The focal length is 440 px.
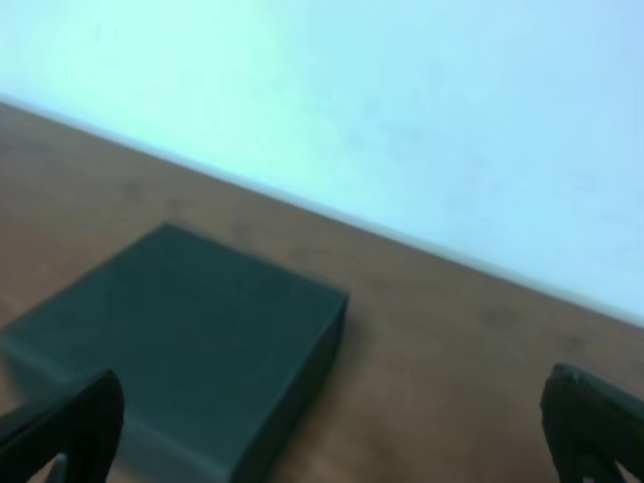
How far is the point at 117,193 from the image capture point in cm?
62.5

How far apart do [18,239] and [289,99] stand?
37.4cm

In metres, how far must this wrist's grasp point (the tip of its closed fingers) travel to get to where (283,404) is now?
0.222

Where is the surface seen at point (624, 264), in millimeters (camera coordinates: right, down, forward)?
(348, 27, 491)

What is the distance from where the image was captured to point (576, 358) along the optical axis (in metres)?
0.459

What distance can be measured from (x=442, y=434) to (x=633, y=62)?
38.3cm

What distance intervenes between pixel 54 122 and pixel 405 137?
651 mm

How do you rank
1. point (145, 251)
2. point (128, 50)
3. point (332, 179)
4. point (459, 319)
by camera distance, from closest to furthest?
point (145, 251), point (459, 319), point (332, 179), point (128, 50)

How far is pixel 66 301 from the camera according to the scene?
340 millimetres

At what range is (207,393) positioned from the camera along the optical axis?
0.291 metres

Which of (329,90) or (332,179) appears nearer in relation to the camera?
(329,90)

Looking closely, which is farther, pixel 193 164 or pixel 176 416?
pixel 193 164

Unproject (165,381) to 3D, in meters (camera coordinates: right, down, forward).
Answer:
(-0.105, 0.094, 0.294)

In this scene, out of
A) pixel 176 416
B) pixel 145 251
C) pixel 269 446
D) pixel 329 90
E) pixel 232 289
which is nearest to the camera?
pixel 176 416

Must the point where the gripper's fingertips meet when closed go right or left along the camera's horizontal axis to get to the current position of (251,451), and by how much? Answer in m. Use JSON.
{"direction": "left", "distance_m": 0.045}

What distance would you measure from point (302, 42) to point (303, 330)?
366mm

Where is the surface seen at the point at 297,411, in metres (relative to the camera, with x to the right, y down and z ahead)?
(-0.020, 0.135, 0.346)

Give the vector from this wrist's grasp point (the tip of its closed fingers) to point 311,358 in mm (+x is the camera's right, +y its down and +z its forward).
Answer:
(-9, 55, 239)

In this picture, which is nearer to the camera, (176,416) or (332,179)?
(176,416)

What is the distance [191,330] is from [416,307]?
0.268 m

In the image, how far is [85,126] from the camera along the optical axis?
0.799 m

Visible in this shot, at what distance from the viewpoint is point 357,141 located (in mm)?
566

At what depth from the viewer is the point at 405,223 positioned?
0.593 m

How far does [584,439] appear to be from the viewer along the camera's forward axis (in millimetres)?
78

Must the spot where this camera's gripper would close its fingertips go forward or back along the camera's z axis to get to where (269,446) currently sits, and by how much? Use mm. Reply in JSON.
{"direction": "forward", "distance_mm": 211}

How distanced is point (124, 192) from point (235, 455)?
18.94 inches

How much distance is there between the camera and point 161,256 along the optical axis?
39.6 centimetres
